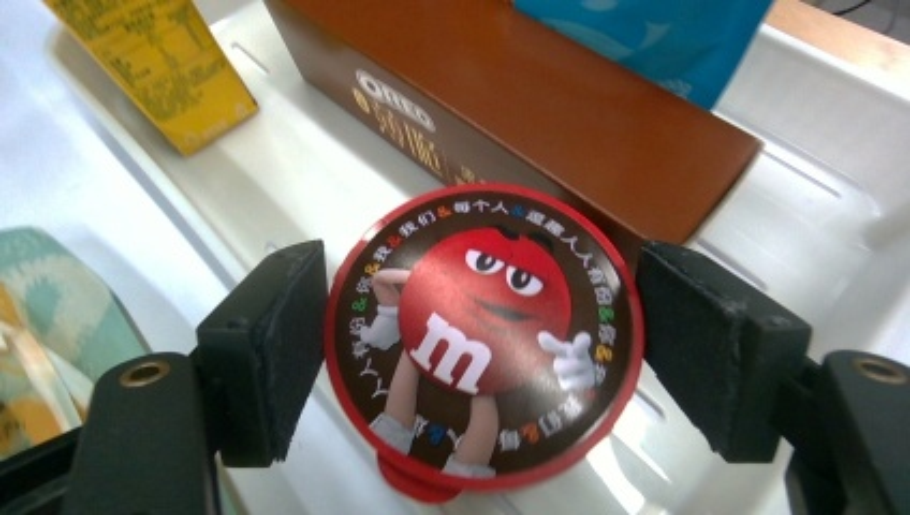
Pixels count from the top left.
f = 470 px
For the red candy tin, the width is 5.8cm.
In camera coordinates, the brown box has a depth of 14.3cm.
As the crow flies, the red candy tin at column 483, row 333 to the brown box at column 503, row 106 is 8.5cm.
